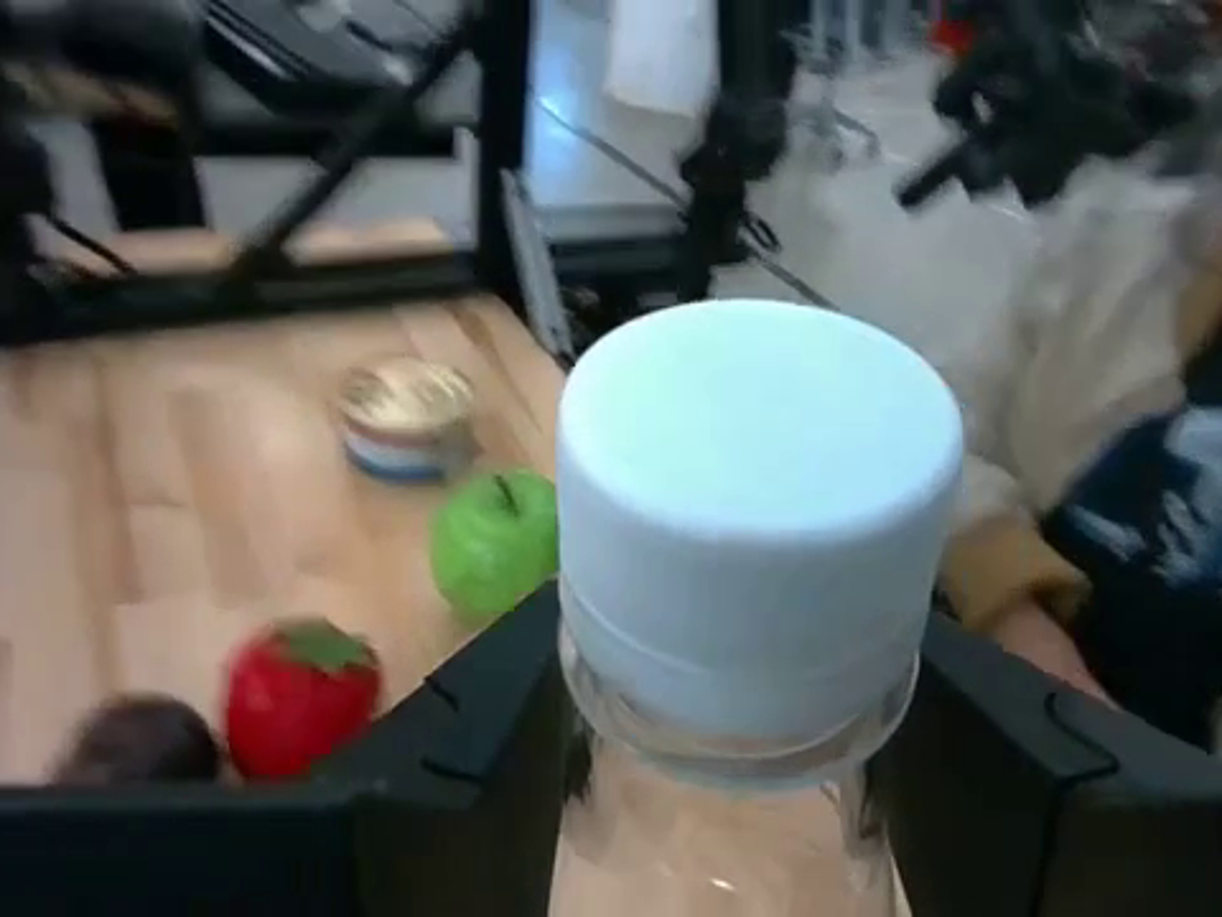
Input: With the gripper opened to 6 cm, will the white cap at (765, 441) fit between the fingers?
Output: Yes
Input: depth from camera for the strawberry at (306, 673)
Tell me briefly.
Output: It's about 32.3 cm away.
Input: How far are the white cap at (765, 441) and the strawberry at (306, 673) from each other? Tell me briefly.
Output: Best guess: 30.4 cm.
Input: please estimate depth for the white cap at (765, 441)
Tell me briefly.
Output: Roughly 6.8 cm from the viewpoint.
